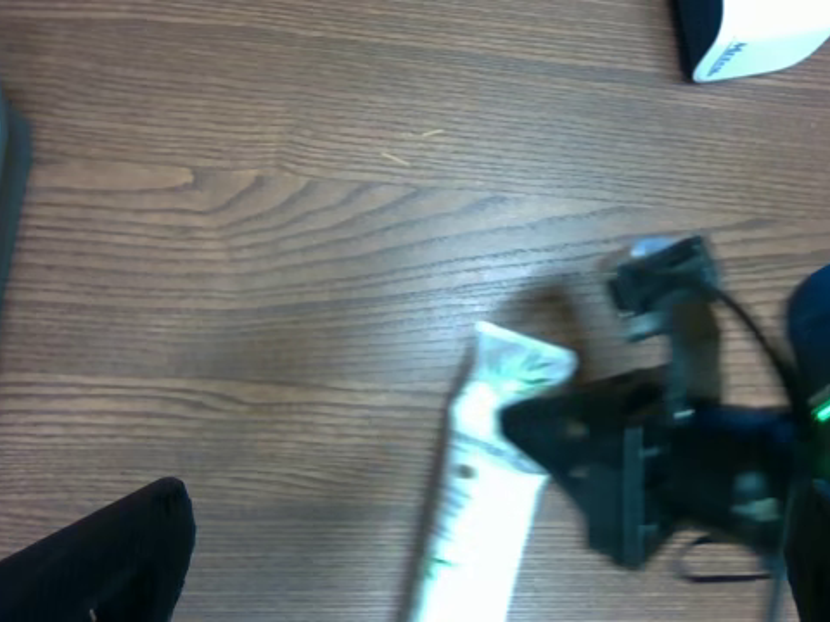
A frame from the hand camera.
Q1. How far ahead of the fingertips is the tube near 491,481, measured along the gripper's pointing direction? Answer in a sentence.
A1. The approach depth from the fingertips to the tube near 491,481 is about 17.5 cm.

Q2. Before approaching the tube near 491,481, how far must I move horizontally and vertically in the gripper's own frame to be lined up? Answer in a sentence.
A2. The sideways and vertical offset from the gripper's axis to the tube near 491,481 is 0.6 cm right and 15.5 cm down.

